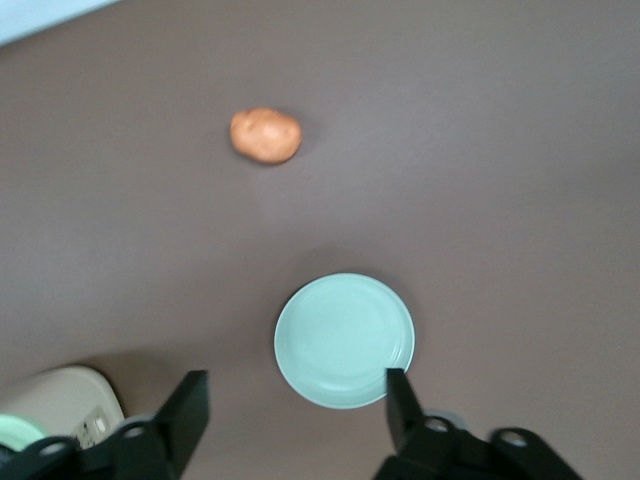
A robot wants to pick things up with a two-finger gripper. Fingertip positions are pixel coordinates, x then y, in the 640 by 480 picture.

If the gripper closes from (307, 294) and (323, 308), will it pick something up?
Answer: No

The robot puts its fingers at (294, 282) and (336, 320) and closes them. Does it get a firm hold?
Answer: Yes

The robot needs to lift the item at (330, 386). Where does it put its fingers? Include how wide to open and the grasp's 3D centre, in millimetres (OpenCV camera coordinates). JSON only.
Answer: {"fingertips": [[284, 295], [330, 329]], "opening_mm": 85, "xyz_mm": [-25, 106, 566]}

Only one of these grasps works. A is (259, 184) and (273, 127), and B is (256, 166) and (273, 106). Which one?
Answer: B

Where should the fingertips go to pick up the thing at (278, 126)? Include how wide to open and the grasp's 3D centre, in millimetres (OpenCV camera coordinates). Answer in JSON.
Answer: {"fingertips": [[256, 168], [276, 105]], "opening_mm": 87, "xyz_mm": [-78, -139, 516]}

